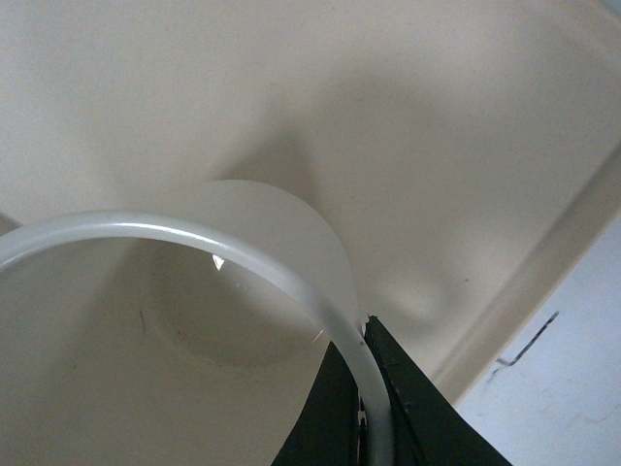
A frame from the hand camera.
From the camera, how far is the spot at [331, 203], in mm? 172
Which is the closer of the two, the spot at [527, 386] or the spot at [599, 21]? spot at [599, 21]
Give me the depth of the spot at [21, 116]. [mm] 171
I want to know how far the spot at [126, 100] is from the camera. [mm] 167
